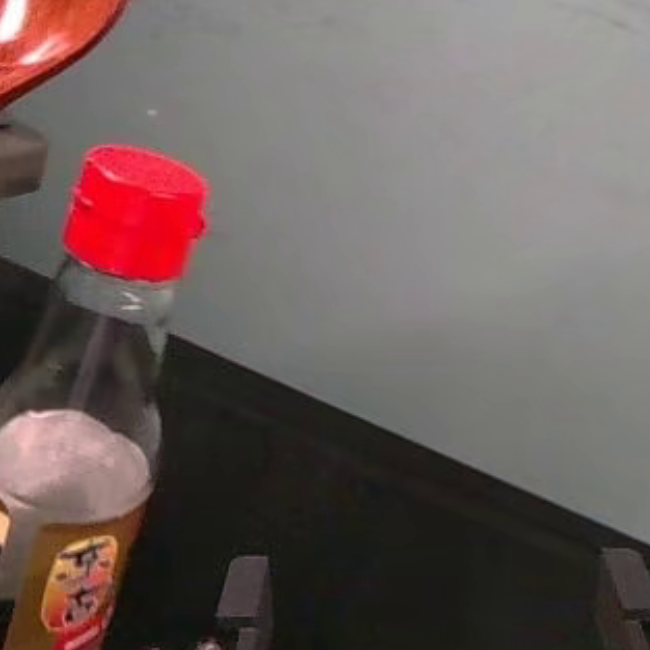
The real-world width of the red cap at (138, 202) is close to 3 centimetres.
